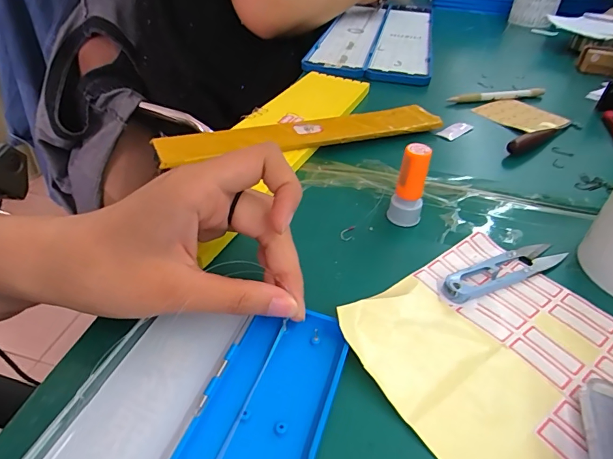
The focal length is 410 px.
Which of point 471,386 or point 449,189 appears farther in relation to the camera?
point 449,189

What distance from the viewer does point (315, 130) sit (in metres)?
0.399

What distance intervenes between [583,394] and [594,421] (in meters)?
0.014

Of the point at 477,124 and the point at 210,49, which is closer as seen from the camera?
the point at 477,124

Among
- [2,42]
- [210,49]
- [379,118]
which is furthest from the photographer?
[2,42]

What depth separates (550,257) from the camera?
28.5 centimetres

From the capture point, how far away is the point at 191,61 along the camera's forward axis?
766mm

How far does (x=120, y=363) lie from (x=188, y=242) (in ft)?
0.230

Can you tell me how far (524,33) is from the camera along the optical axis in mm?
854

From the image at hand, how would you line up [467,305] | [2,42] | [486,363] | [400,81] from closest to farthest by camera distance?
1. [486,363]
2. [467,305]
3. [400,81]
4. [2,42]

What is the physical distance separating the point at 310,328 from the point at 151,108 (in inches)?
26.94

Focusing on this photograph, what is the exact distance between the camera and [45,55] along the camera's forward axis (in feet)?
2.828

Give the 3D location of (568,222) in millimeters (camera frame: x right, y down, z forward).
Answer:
(204, -6, 320)

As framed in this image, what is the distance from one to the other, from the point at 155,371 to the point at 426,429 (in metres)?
0.134

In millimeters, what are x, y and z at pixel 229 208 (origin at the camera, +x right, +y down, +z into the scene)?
(-40, -11, 216)

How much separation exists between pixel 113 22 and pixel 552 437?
94.0cm

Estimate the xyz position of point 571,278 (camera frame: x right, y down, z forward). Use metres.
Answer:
(0.178, 0.033, 0.275)

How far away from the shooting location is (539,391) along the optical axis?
0.206 metres

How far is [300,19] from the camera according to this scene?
0.710m

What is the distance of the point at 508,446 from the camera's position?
0.609 ft

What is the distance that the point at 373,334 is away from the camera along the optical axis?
0.223 metres

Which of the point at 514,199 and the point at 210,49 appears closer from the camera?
the point at 514,199

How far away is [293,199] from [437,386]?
118 millimetres
